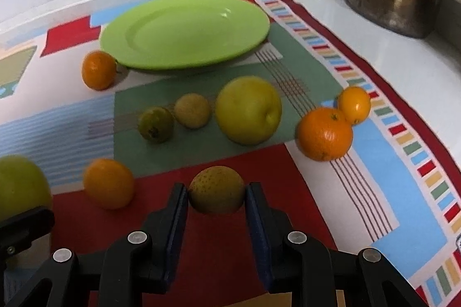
What does the large yellow-green fruit located at (248, 106) measure across?
=> ~4.7 centimetres
What width must the gripper clear to close on the small yellow fruit located at (216, 190)?
=> ~2.6 centimetres
How far into the scene is the large yellow-green fruit located at (248, 106), counting from the camera?
=> ~16.7 centimetres
How far is the small yellow fruit located at (216, 190) located from the large yellow-green fruit located at (248, 106)?
=> ~7.2 centimetres
